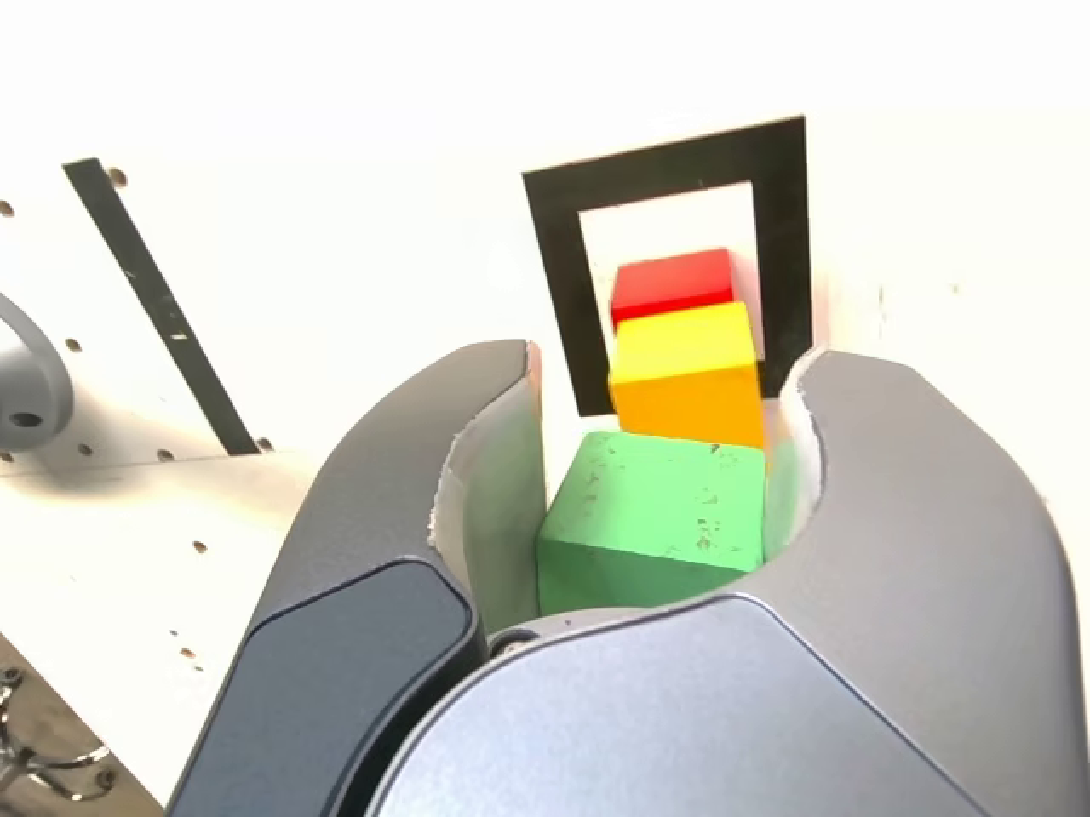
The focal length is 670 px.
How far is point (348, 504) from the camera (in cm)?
8.1
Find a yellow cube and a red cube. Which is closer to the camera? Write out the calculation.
Yellow cube: at (683, 378), depth ~ 18.3 cm
Red cube: at (683, 281), depth ~ 22.4 cm
Depths: 18.3 < 22.4
Closer to the camera: yellow cube
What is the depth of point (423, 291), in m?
0.274
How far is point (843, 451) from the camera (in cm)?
7.6
